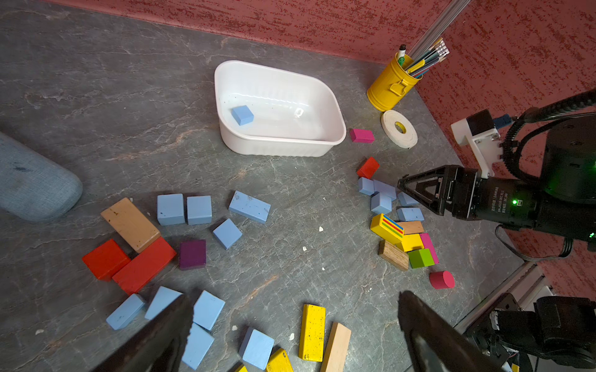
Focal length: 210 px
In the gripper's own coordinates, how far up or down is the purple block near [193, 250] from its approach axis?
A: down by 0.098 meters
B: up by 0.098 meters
A: down by 0.098 meters
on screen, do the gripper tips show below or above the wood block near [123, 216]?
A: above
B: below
B: below
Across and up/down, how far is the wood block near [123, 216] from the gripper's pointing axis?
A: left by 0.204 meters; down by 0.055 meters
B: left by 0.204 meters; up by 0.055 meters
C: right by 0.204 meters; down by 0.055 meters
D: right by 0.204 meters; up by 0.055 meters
A: left by 0.204 meters; down by 0.055 meters
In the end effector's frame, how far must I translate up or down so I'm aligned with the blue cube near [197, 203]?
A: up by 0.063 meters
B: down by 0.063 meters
B: down by 0.063 meters
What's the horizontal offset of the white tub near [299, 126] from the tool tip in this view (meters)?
right by 0.008 meters
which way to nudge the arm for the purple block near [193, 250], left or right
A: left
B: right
A: left
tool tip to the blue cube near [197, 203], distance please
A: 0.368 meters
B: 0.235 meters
B: 0.235 meters
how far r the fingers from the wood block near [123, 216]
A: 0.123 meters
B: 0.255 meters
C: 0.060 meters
B: 0.255 meters
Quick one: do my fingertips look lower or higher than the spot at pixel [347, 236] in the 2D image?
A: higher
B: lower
B: lower
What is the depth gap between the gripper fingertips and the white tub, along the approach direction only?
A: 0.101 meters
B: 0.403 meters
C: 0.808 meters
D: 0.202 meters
B: 0.403 meters
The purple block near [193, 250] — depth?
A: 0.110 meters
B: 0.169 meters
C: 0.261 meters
C: 0.261 meters
